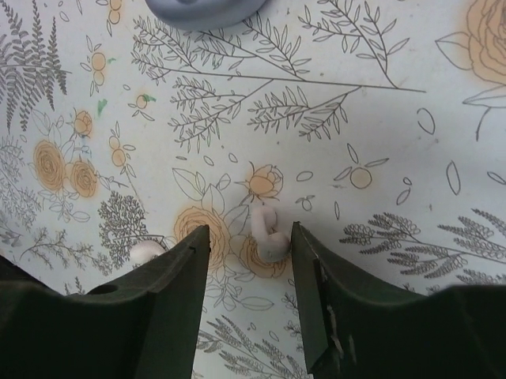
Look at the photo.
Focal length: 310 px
1. Which of the two, the lavender oval case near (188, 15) or the pale earbud near (273, 245), is closer to the fingers of the gripper?
[A] the lavender oval case
[B] the pale earbud
B
